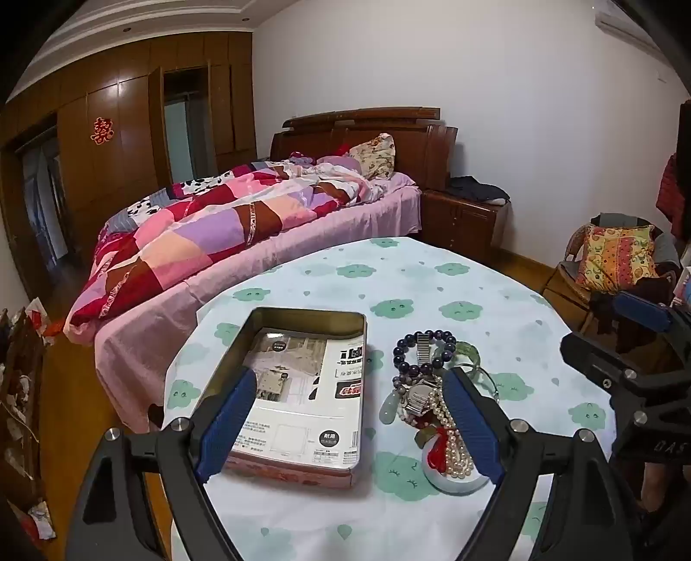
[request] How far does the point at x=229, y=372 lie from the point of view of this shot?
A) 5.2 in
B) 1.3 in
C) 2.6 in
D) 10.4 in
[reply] D)
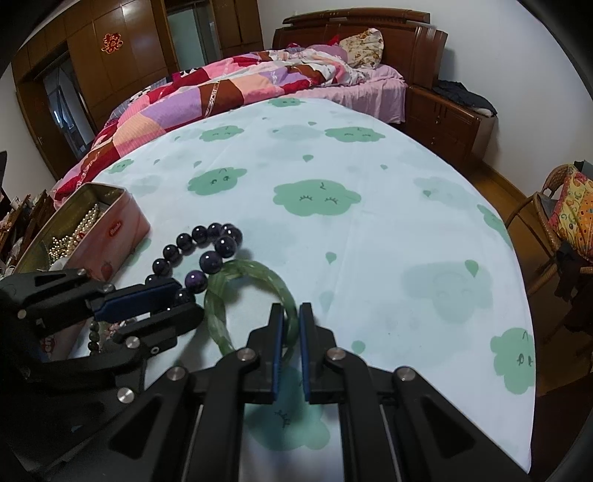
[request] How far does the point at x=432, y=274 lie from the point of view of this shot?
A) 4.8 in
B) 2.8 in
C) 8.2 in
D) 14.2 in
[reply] A)
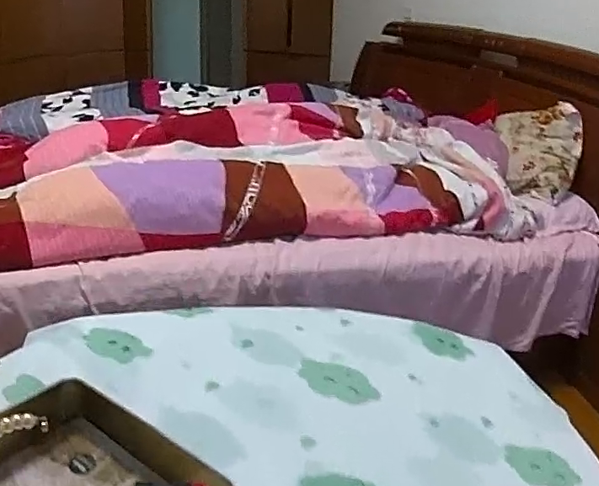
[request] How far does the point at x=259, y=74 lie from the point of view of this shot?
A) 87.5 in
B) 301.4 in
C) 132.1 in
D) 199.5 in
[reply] C)
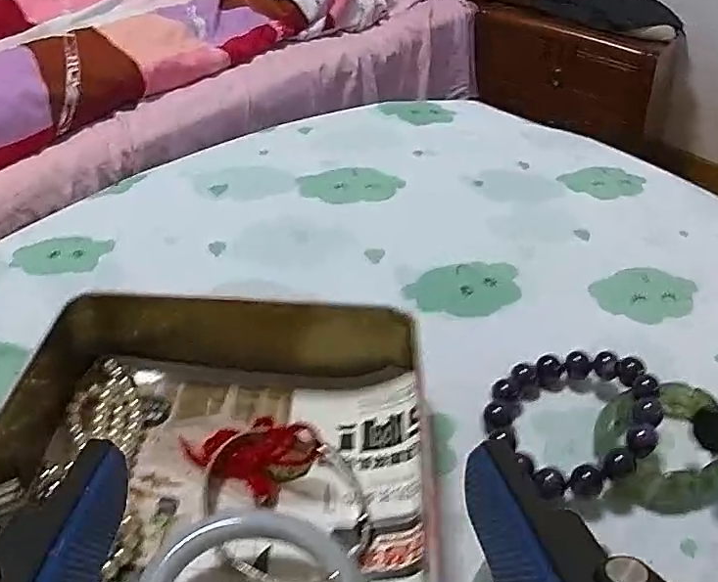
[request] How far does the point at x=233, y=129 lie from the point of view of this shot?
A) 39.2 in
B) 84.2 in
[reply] A)
